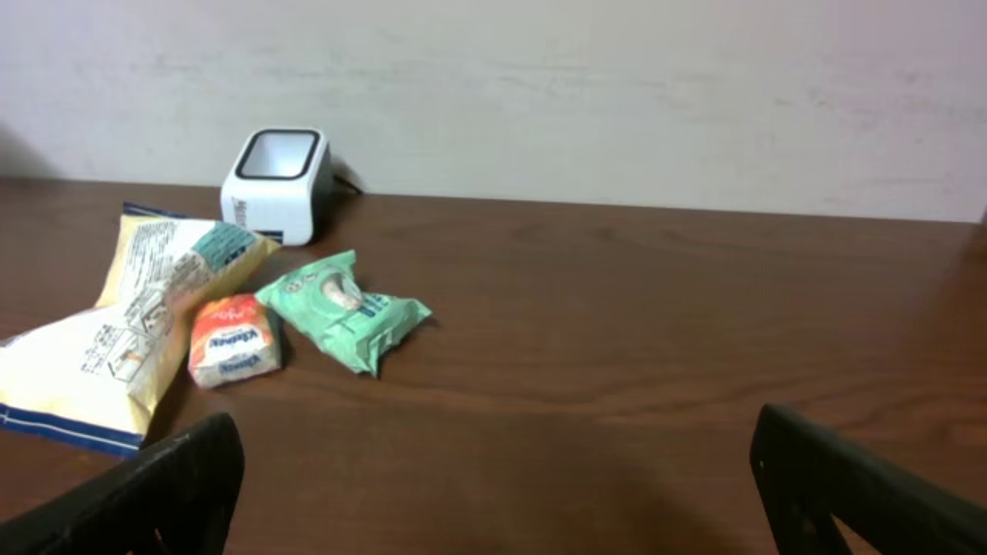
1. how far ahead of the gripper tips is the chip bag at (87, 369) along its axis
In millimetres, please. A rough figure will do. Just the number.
160
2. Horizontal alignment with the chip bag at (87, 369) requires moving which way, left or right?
left
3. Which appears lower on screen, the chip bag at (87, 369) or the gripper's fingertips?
the gripper's fingertips
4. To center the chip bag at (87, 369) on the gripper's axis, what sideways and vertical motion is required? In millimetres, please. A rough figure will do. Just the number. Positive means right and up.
-229, -94
